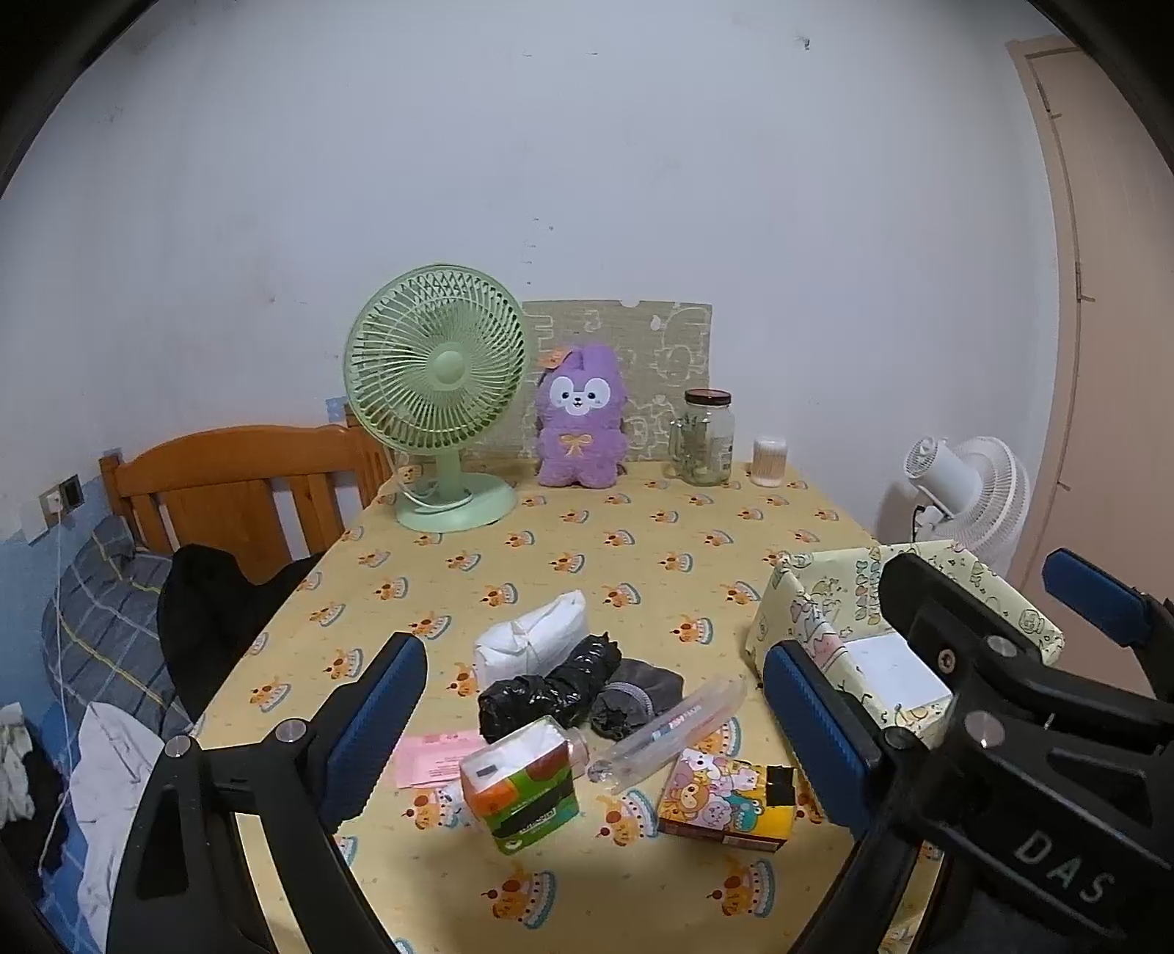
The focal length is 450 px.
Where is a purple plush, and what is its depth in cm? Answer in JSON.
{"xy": [580, 398], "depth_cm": 65.0}
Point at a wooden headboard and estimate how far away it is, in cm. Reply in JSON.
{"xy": [210, 478], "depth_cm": 70.8}
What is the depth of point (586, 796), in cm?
23.3
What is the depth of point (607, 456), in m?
0.66
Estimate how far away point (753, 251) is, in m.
0.64
